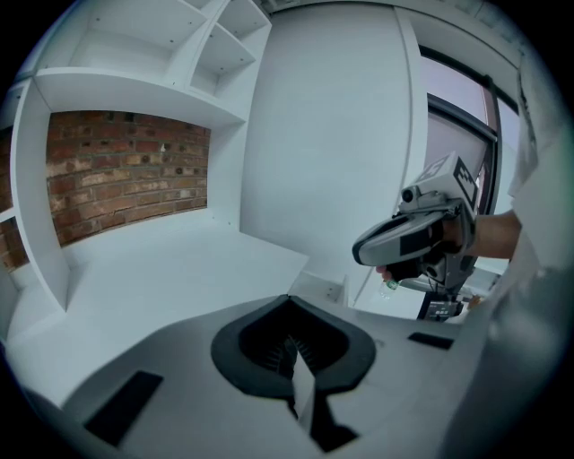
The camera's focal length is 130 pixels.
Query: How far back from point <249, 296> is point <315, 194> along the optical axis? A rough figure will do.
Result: 453 millimeters.
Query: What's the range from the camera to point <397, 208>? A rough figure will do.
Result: 628 millimeters.
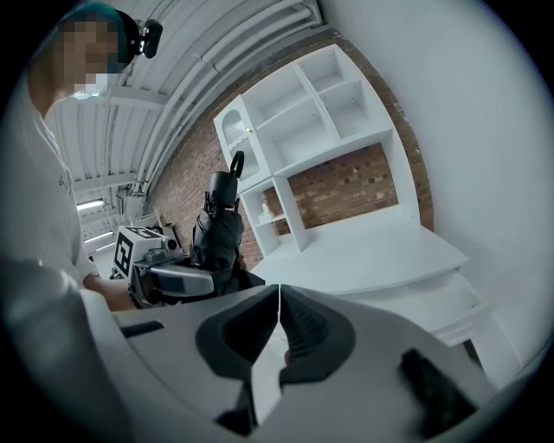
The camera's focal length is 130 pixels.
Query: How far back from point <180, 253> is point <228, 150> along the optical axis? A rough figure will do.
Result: 660 millimeters.
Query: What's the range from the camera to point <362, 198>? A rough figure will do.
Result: 871 millimeters.
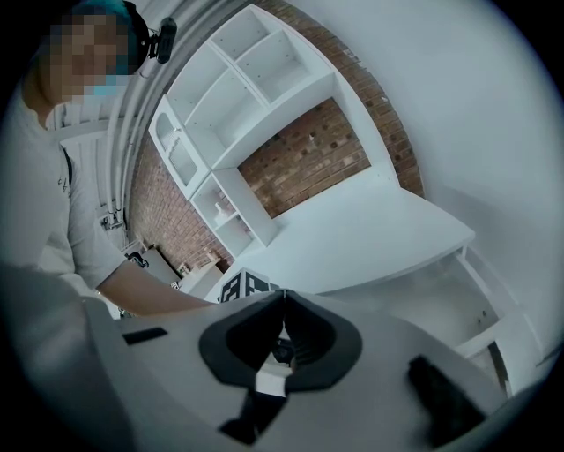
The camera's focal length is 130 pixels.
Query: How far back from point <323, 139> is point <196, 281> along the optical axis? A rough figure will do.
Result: 441 millimeters.
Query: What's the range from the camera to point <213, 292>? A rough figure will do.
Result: 631 millimeters.
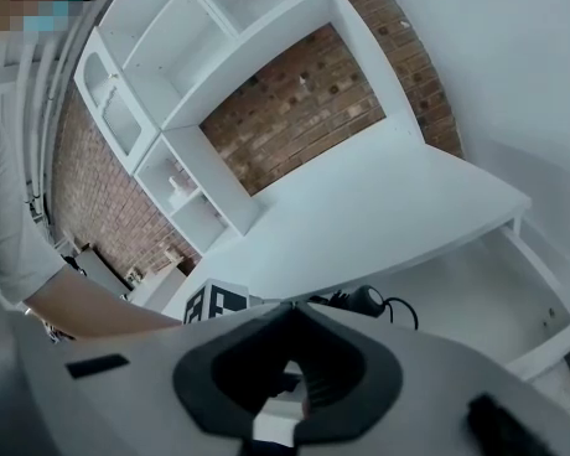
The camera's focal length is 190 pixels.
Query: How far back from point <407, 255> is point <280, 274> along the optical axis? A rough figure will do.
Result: 182 millimeters.
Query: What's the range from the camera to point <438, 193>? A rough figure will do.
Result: 279 millimeters.
